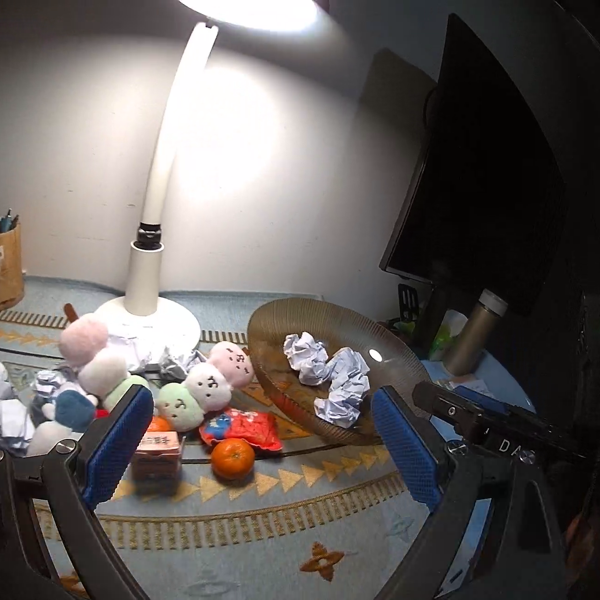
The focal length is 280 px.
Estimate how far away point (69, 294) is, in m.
0.390
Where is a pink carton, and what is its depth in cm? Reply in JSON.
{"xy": [157, 455], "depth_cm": 18.4}
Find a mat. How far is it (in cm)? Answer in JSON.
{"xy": [263, 522], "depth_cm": 19.9}
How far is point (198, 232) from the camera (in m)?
0.427
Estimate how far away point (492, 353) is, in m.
0.472
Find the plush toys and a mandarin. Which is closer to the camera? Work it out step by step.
Plush toys: pixel (198, 388), depth ≈ 26.3 cm
Mandarin: pixel (233, 458), depth ≈ 22.4 cm
Compare the depths: 22.4 < 26.3
Closer to the camera: mandarin
